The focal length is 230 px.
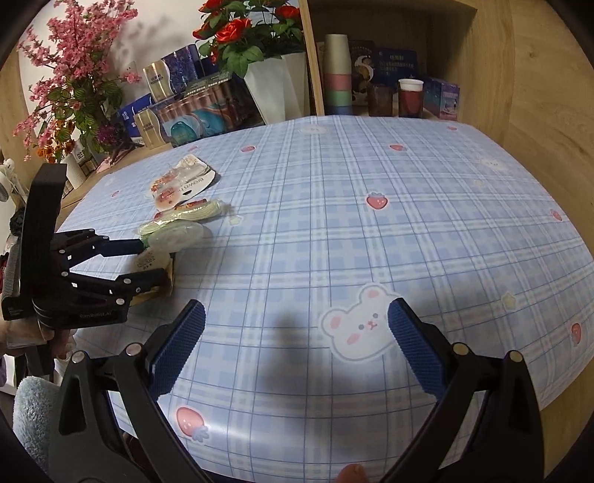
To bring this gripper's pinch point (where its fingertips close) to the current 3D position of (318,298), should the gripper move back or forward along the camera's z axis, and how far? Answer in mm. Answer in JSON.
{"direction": "forward", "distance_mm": 44}

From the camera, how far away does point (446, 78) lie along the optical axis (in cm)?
46.6

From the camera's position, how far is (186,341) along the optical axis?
0.086 metres

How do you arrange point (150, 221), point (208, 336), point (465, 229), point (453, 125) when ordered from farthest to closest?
point (453, 125)
point (150, 221)
point (465, 229)
point (208, 336)

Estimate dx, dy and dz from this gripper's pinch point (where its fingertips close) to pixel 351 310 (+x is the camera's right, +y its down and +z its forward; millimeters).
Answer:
(39, 17, 32)

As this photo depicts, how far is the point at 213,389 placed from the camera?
0.425 ft

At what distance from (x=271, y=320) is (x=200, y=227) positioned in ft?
0.465

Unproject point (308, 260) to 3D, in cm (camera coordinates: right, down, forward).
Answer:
(1.0, 1.9, 20.0)

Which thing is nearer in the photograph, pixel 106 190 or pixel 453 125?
pixel 453 125

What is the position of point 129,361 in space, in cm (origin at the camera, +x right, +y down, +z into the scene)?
(-5.9, 4.3, 5.5)

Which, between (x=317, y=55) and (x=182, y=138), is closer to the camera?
(x=317, y=55)

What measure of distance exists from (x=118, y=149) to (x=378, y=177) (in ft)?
3.760

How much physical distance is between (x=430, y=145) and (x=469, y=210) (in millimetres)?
179

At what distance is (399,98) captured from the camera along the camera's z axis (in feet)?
1.514

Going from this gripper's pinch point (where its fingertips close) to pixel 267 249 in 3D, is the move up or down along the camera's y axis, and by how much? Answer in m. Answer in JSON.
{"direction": "up", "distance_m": 0.026}

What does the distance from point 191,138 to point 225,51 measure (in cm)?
25.7

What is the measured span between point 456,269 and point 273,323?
0.162m

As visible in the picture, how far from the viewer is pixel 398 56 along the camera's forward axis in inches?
20.36

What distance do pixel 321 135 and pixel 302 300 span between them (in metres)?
0.329

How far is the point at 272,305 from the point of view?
0.573ft

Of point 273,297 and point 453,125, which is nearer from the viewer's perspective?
point 273,297

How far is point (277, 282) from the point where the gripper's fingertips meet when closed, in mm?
63

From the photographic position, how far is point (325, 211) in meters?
0.242

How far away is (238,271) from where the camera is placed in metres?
0.203

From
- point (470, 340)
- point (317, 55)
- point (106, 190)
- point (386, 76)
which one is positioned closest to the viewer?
point (470, 340)

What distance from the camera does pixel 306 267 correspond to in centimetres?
19.6

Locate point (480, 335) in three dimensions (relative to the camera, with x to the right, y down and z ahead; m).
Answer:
(0.140, 0.074, 0.121)
